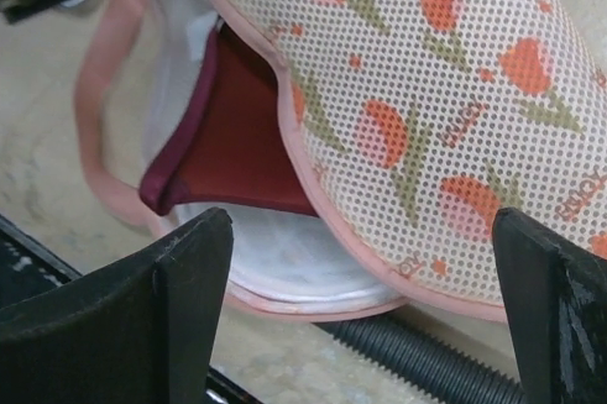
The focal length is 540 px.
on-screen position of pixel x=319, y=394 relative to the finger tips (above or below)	Below.
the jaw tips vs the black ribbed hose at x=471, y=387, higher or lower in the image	Higher.
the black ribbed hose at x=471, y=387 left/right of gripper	Right.
